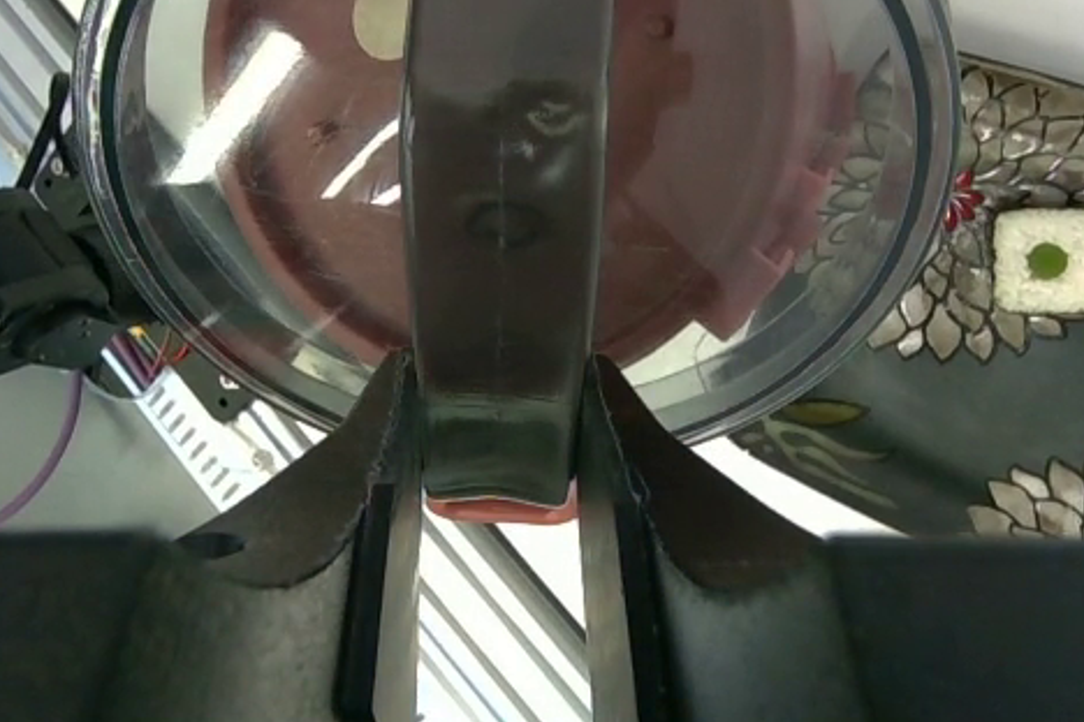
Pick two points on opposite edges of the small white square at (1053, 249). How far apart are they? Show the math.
Actual size ≈ 3.9 cm
Edge pixels: (1053, 211), (1053, 313)
Size in pixels = 313 - 211 = 102 px
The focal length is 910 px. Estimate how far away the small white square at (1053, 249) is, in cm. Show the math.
Distance from the camera = focal length * actual size / size in pixels = 910 * 3.9 / 102 = 34.8 cm
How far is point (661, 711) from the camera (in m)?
0.060
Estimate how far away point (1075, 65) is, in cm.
35.6
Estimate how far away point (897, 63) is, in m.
0.142
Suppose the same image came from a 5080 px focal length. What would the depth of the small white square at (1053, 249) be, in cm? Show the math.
Distance from the camera = focal length * actual size / size in pixels = 5080 * 3.9 / 102 = 194.2 cm
